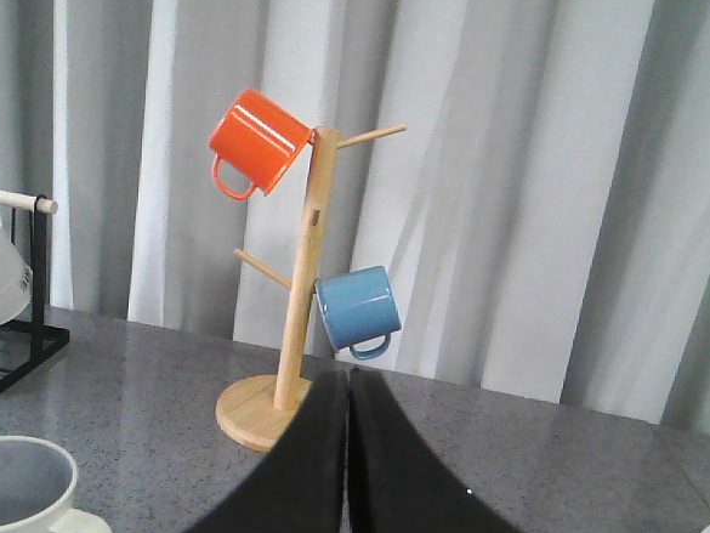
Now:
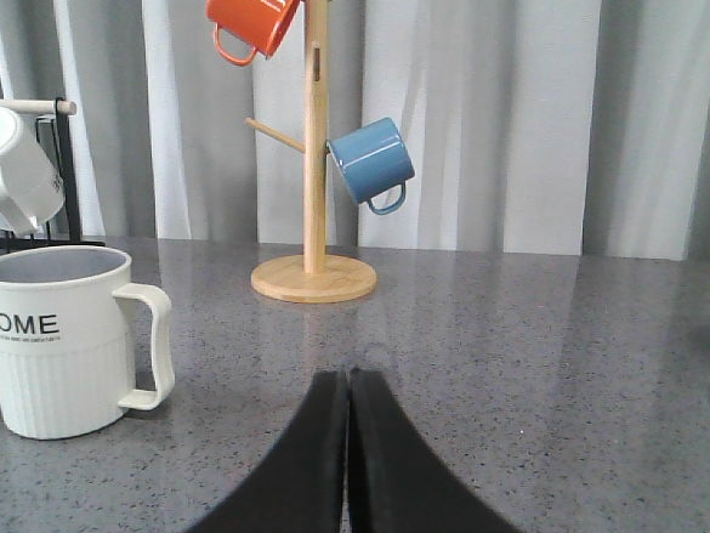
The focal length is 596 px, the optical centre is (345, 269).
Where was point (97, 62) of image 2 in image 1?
[90, 138]
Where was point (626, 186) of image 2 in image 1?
[614, 344]
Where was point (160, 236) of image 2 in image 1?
[131, 319]
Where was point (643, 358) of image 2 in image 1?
out of view
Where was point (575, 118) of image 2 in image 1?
[572, 274]
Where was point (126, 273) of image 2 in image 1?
[69, 499]
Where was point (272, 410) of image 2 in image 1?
out of view
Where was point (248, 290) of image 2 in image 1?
[210, 424]
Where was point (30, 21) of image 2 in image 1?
[25, 84]
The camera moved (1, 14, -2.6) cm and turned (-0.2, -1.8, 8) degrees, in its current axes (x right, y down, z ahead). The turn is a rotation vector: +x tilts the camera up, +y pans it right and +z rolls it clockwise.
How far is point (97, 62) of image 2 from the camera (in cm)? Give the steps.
In image 1: (90, 138)
Lens distortion: small
Corrected for the turn = (90, 138) rotated by (0.2, 1.8, -8) degrees = (96, 173)
Parallax in y = 173 - 62 = 111 px
Pixels from centre = 173 - 269 = -96 px
Depth = (focal length × move down - pixels from centre × move ahead) / parallax = (596 × 14 - (-96) × (-2.6)) / 111 = (8344 - 249.6) / 111 = 8094.4 / 111 = 72.9 cm
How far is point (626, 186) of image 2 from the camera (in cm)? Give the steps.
In image 1: (614, 344)
Lens distortion: small
Corrected for the turn = (614, 344) rotated by (0.2, 1.8, -8) degrees = (645, 303)
Parallax in y = 303 - 186 = 117 px
Pixels from centre = 303 - 269 = 34 px
Depth = (focal length × move down - pixels from centre × move ahead) / parallax = (596 × 14 - 34 × (-2.6)) / 117 = (8344 - (-88.4)) / 117 = 8432.4 / 117 = 72.1 cm
